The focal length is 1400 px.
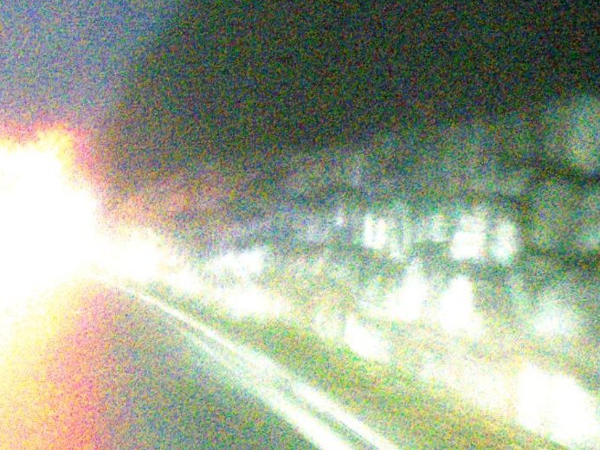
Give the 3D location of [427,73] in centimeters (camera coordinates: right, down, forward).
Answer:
(227, -260, 2576)

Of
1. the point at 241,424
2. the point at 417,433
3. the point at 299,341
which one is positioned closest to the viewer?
the point at 417,433

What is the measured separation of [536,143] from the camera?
11310mm

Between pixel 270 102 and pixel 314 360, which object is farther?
pixel 270 102

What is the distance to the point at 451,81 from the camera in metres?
24.8

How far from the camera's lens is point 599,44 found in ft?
66.2

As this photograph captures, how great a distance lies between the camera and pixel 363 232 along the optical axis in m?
17.6

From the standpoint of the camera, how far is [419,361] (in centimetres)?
1376

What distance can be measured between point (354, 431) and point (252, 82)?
99.4 ft

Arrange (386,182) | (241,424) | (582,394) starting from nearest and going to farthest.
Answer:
1. (582,394)
2. (241,424)
3. (386,182)

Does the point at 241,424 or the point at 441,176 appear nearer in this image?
the point at 241,424

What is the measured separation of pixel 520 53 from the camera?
2231cm

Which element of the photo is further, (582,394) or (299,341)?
(299,341)

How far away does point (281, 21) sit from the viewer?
3729cm

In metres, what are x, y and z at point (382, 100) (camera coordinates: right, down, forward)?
(1.68, -2.46, 29.48)

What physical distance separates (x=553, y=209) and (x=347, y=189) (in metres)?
8.70

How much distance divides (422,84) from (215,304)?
562 centimetres

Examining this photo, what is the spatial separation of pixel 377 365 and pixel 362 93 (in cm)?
1626

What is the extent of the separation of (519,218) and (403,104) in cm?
1690

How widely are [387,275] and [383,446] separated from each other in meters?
5.62

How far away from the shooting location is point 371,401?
11.9 m

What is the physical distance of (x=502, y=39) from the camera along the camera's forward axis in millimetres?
22274

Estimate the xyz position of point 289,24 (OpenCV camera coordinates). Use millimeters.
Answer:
(-284, -5015, 37077)
